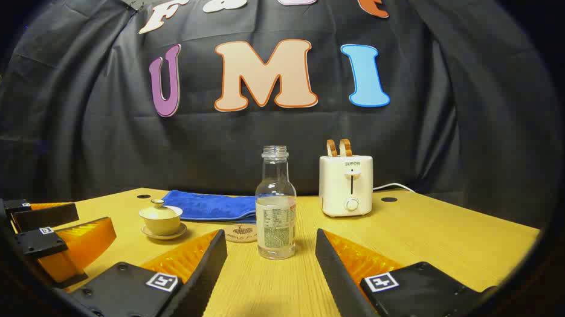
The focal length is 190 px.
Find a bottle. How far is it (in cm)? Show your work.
Pixel: (275, 192)
Edge pixels: (255, 202), (295, 202)
Apparent size = 295 − 255 = 40 px
Real size ≈ 5.9 cm
Distance = focal length × real size / apparent size = 190 × 5.9 / 40 = 28.0 cm
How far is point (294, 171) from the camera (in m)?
0.68
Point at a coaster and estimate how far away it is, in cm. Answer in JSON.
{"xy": [240, 233], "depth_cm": 37.4}
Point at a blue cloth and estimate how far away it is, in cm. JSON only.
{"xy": [205, 207], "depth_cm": 47.1}
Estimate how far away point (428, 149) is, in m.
0.62
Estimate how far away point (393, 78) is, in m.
0.63
